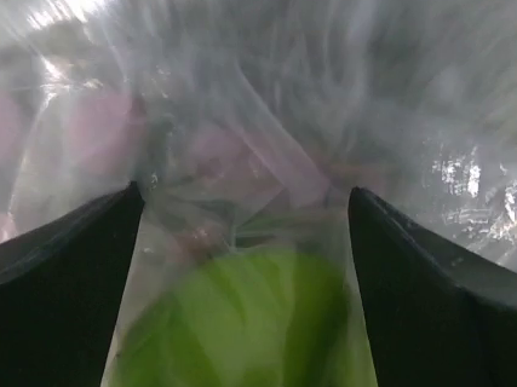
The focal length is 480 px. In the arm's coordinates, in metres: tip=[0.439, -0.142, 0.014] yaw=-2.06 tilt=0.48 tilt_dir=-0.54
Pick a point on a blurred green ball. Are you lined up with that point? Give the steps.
Blurred green ball: pixel (240, 342)
Going straight down, the gripper lands at: (242, 187)
Offset right in the picture ≈ 0.000 m
Offset up in the picture ≈ -0.038 m
Picture right, in the arm's axes = (cos(yaw), sin(yaw)) = (cos(-2.06), sin(-2.06)) = (-0.470, -0.883)
Picture up, in the arm's axes = (-sin(yaw), cos(yaw)) = (0.883, -0.470)
Move = offset right · picture right + offset up · picture up = 0.000 · (-0.470, -0.883) + (-0.038) · (0.883, -0.470) = (-0.034, 0.018) m
Target = tip + move = (0.439, -0.142) + (-0.034, 0.018) = (0.405, -0.124) m
Distance to move = √((-0.034)² + 0.018²) = 0.038 m
Lined up (within 0.02 m)? 0.038 ≥ 0.02, so no
